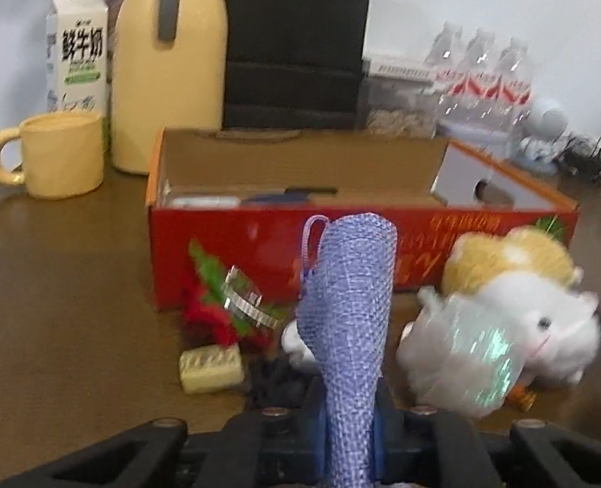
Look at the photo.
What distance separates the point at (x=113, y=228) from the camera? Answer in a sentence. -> The camera sees the point at (x=113, y=228) at a depth of 425mm.
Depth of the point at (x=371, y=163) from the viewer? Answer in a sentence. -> Looking through the camera, the point at (x=371, y=163) is about 543mm away.
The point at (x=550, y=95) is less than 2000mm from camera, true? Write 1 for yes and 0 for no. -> 1
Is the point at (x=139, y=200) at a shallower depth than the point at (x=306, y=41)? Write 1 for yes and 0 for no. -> 1
